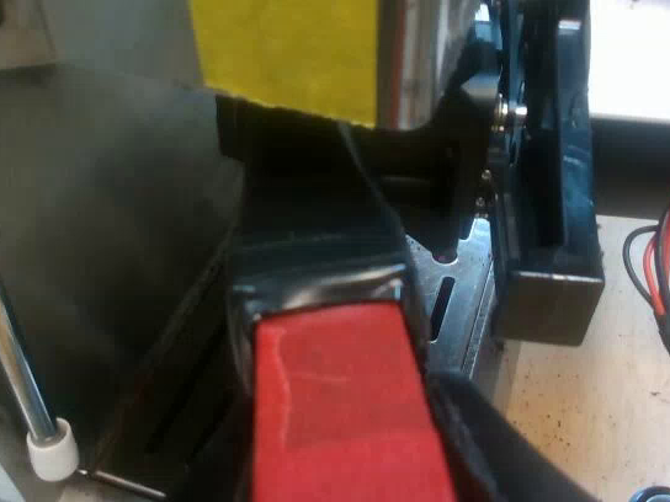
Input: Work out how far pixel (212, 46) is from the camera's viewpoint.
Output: Approximately 10.2 cm
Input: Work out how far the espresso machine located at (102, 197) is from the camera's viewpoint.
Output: Approximately 23.4 cm
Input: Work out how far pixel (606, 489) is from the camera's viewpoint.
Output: Approximately 30.4 cm
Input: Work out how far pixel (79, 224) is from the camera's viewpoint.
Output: Approximately 22.3 cm
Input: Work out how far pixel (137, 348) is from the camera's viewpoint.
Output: Approximately 27.5 cm
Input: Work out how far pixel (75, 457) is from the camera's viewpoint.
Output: Approximately 22.3 cm
